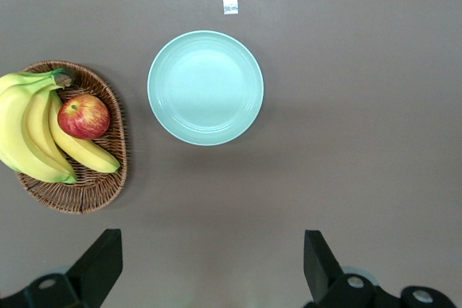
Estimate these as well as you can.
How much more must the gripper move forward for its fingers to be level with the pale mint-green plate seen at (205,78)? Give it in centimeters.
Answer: Approx. 38.7 cm.
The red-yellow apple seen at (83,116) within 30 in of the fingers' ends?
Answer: yes
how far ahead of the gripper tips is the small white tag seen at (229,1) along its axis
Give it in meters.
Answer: 0.372 m or so.
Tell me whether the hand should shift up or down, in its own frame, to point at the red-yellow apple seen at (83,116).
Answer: To aim directly at the red-yellow apple seen at (83,116), the end effector must shift, in its own frame, up.
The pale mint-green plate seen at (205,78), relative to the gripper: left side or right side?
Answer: Looks like left.
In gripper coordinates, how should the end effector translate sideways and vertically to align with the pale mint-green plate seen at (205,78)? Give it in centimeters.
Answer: It's 4.0 cm to the left and 10.1 cm up.
